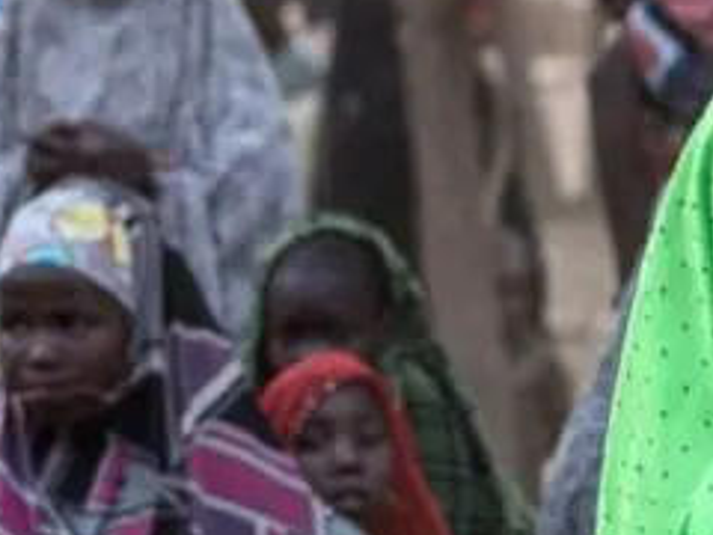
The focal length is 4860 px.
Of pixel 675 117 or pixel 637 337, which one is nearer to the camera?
pixel 637 337

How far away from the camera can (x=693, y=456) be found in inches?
177

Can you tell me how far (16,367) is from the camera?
7.76m

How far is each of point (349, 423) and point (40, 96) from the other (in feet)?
4.75

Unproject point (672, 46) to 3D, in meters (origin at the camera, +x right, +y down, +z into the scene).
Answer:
(0.58, -0.41, 8.93)

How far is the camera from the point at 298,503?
7.97 metres

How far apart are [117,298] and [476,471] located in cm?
126

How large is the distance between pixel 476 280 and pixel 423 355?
3.18 m

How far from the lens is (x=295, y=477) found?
8004 mm

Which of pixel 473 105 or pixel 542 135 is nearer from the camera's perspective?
pixel 473 105

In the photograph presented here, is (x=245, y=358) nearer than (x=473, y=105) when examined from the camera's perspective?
Yes

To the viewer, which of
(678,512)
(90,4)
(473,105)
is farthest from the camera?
(473,105)

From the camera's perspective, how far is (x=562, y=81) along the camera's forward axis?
1280 inches

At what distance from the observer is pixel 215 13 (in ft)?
31.4

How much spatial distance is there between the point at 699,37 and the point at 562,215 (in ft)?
51.0

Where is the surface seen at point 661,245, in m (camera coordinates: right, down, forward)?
(0.29, -0.02, 4.58)

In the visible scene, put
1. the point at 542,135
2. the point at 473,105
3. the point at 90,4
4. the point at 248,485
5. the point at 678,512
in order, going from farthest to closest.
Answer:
the point at 542,135 → the point at 473,105 → the point at 90,4 → the point at 248,485 → the point at 678,512

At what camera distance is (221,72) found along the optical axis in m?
9.58

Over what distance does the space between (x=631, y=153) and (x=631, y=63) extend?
56 centimetres

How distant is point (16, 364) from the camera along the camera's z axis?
7763 millimetres

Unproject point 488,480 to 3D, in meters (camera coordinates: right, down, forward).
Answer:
(0.24, 0.39, 8.88)

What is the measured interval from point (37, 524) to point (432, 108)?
4265 mm

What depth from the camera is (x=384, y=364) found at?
29.2ft
